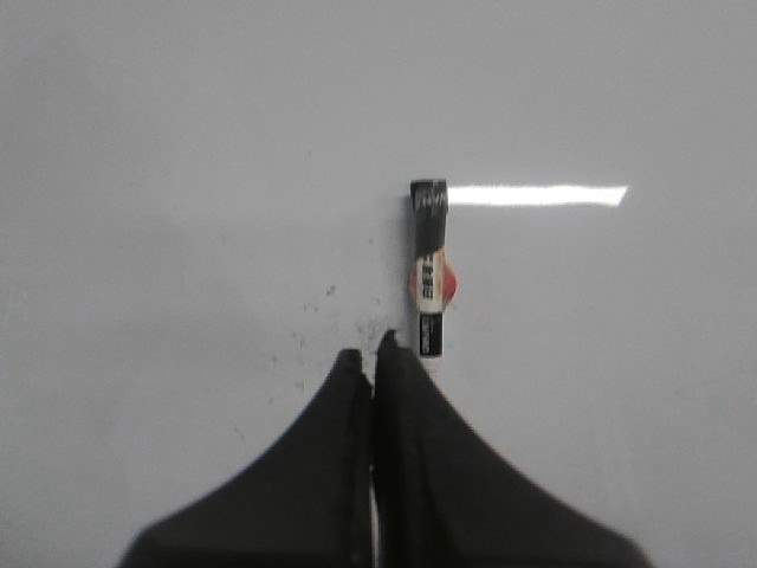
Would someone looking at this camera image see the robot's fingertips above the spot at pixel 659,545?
yep
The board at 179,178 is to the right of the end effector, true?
nope
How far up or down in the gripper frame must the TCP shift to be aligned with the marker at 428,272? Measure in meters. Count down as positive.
0.055
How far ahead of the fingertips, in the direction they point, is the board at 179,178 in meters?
0.263
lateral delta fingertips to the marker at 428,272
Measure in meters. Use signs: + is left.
-0.033
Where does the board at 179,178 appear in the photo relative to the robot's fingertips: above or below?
above
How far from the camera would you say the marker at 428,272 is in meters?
0.342
